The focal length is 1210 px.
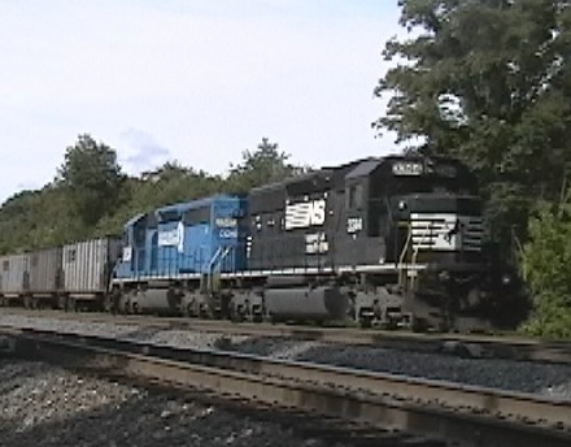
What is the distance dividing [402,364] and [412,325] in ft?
20.6

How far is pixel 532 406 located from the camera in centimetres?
1007

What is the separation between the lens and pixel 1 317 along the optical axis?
1573 inches

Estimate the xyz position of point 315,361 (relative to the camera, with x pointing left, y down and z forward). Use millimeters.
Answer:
(-441, 2001, 17467)

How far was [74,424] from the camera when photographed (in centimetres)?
1091

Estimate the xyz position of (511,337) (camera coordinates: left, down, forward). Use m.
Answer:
(-4.41, 2.21, 23.56)

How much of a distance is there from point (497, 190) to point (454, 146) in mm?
2247

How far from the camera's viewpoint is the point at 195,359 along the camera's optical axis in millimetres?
17105

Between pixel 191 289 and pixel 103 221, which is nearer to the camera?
pixel 191 289

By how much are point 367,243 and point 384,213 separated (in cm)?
68

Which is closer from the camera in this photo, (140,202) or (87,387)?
(87,387)

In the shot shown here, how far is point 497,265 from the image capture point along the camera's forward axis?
2305 cm

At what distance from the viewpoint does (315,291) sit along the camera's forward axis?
2457cm

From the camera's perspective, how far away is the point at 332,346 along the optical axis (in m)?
19.0

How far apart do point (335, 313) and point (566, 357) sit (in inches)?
354

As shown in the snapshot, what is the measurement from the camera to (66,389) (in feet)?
44.3

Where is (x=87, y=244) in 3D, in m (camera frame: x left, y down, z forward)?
(7.20, 0.78, 43.71)

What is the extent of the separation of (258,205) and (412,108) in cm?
869

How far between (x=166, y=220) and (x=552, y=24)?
42.9ft

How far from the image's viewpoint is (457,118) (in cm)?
3651

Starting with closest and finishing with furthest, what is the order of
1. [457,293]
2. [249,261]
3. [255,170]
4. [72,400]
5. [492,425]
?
[492,425]
[72,400]
[457,293]
[249,261]
[255,170]

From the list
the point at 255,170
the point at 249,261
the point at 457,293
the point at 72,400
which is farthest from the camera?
the point at 255,170

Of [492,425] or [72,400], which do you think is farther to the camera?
[72,400]
